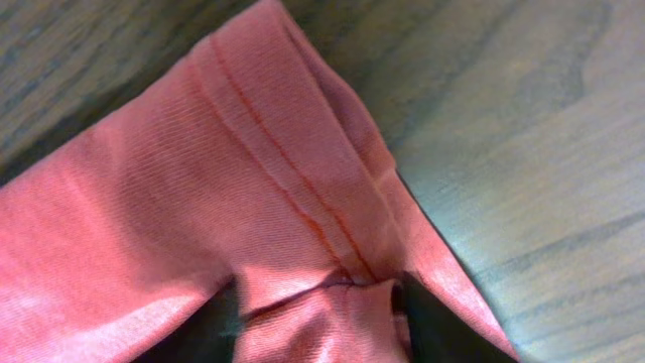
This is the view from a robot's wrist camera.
Operator: Range to the point at (352, 208)? (in centimeters)
Robot: 8.5 cm.
Operator: Can you measure the point at (461, 55) to the point at (369, 314)? (in centimeters)
Robot: 7.1 cm.
Operator: What's the distance from my viewpoint to the point at (45, 56)? (in centimeters)
Robot: 7.7 cm.
Operator: Under 3.4 cm from the camera, the point at (61, 107)?
Robot: No.
